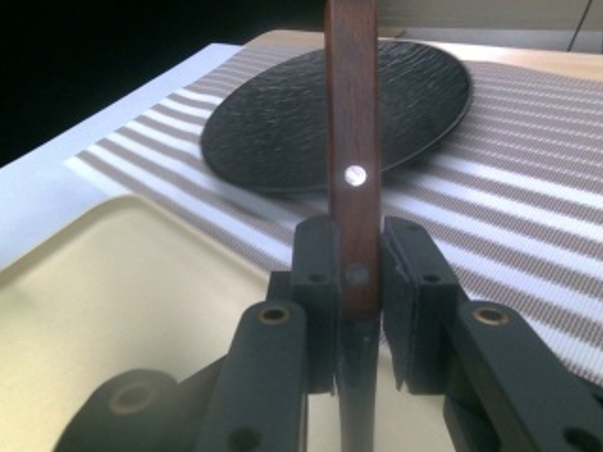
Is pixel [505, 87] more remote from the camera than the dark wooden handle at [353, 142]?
Yes.
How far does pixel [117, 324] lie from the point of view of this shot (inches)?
That's 9.2 in.
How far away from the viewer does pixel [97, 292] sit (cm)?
25.7 cm, roughly.
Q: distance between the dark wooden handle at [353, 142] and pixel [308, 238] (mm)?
Looks like 24 mm.
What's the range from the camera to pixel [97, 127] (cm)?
Roughly 45.1 cm.
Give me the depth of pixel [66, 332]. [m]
Maybe 0.240 m.
